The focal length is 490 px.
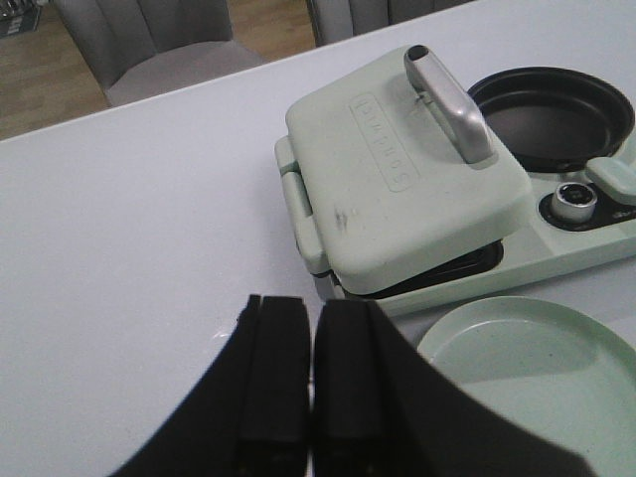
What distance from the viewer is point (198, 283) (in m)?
0.51

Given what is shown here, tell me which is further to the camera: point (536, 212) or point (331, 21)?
point (331, 21)

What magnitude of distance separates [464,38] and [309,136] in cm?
44.3

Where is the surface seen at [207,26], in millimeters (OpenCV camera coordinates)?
(-351, -597, 1542)

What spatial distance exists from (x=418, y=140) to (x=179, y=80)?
117.8cm

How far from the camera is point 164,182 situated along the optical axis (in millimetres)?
637

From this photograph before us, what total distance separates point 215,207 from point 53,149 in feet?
1.01

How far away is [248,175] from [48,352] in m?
0.29

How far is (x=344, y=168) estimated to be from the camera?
0.43m

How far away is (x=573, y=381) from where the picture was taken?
1.249ft

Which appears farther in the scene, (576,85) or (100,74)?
(100,74)

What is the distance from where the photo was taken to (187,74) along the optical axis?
4.774 feet

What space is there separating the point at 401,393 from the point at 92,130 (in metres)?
0.77

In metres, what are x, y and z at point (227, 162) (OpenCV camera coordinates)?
(-0.122, -0.072, 0.648)

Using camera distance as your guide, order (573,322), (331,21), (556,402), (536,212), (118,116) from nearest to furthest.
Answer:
(556,402) < (573,322) < (536,212) < (118,116) < (331,21)

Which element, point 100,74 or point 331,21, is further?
point 100,74

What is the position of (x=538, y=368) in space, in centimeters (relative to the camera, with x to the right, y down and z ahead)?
(17.5, 12.1, 39.1)

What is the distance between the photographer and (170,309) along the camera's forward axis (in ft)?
1.60

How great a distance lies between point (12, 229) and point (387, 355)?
0.65 meters

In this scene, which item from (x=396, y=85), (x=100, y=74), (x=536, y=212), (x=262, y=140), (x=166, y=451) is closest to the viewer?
(x=166, y=451)

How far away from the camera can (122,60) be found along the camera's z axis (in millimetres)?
1489

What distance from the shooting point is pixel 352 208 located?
402mm

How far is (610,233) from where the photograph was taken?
409mm
